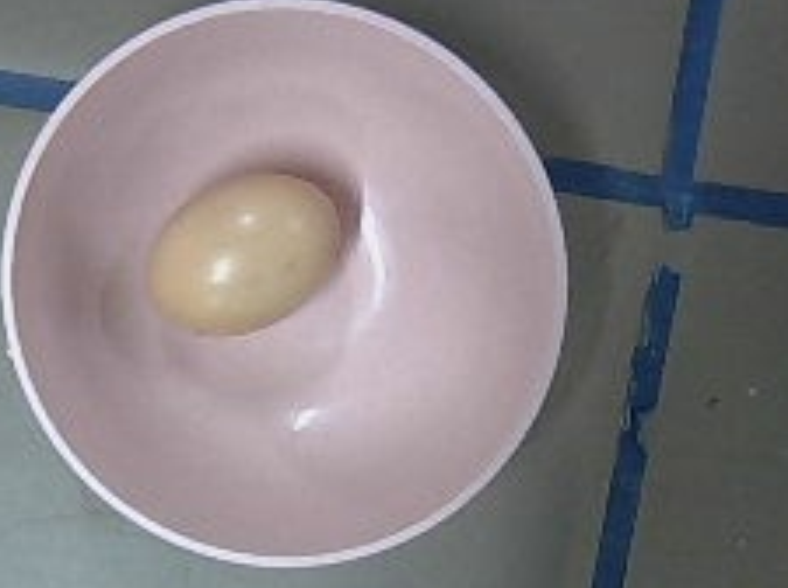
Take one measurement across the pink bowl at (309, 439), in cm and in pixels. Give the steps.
Real size ≈ 15.0 cm
Edge pixels: (5, 281), (565, 281)
Size in the image = 565 − 5 = 560 px
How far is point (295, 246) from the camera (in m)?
0.46
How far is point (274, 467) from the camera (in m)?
0.48
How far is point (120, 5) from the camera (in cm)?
48.2
